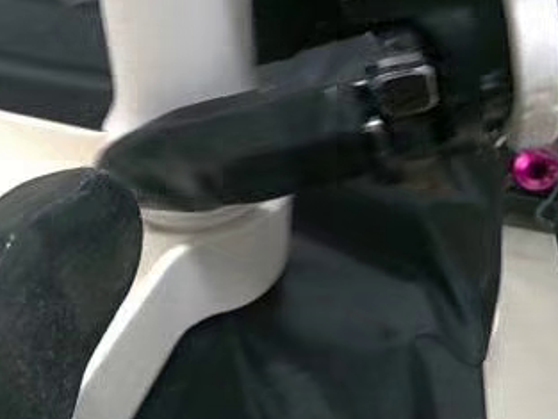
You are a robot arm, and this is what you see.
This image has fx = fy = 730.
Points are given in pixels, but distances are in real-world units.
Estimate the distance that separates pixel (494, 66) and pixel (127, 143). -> Approx. 0.088 meters
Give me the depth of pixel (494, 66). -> Approx. 0.158 meters
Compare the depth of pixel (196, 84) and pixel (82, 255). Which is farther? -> Pixel (196, 84)
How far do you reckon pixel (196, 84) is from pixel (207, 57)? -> Approx. 0.007 meters
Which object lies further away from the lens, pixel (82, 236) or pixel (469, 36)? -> Pixel (469, 36)
